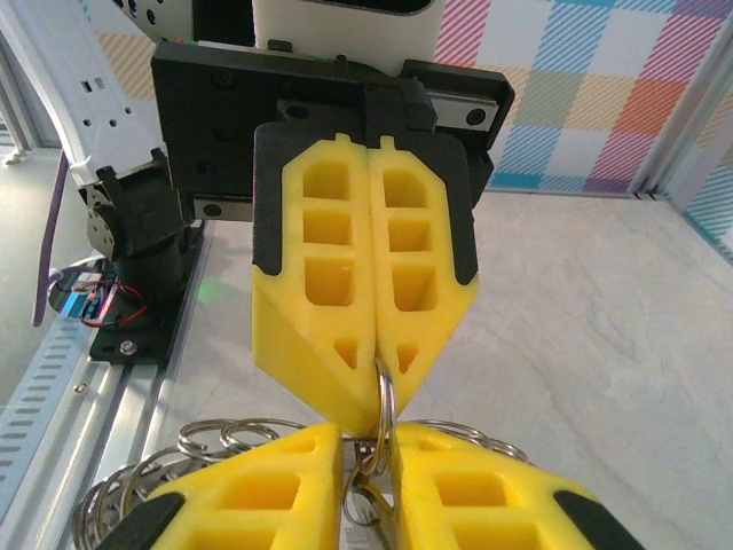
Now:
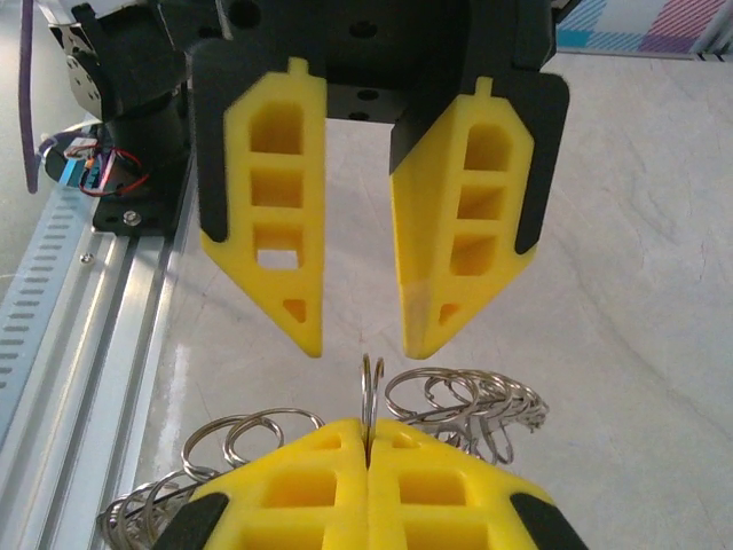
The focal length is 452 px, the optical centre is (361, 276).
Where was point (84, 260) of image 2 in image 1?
[77, 390]
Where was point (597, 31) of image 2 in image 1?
[546, 175]
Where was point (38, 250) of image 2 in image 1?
[32, 380]
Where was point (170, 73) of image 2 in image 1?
[176, 217]
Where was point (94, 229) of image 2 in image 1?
[90, 359]
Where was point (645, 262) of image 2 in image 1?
[612, 382]
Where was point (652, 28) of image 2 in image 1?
[592, 172]
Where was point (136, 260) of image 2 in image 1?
[129, 389]
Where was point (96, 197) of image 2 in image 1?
[95, 328]
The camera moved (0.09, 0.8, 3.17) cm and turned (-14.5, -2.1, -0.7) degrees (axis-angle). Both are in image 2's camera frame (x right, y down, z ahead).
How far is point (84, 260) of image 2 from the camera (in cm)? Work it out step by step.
Same point in image 1: (77, 390)
Lens distortion: small
Corrected for the turn = (77, 390) rotated by (14.5, 2.1, 0.7) degrees = (107, 269)
Shift in x = 107 − 84 = 23 px
Pixels from centre = 107 − 361 = -254 px
Depth = (focal length × move right − pixels from centre × move ahead) ÷ shift = (452 × 0.09 − (-254) × 3.17) ÷ 23 = (40.68 − (-805.18)) ÷ 23 = 845.86 ÷ 23 = 36.8 cm
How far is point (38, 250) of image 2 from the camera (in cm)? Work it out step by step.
Same point in image 1: (32, 380)
Lens distortion: small
Corrected for the turn = (32, 380) rotated by (14.5, 2.1, 0.7) degrees = (64, 259)
Shift in x = 64 − 38 = 26 px
Pixels from centre = 64 − 361 = -297 px
Depth = (focal length × move right − pixels from centre × move ahead) ÷ shift = (452 × 0.09 − (-297) × 3.17) ÷ 26 = (40.68 − (-941.49)) ÷ 26 = 982.17 ÷ 26 = 37.8 cm
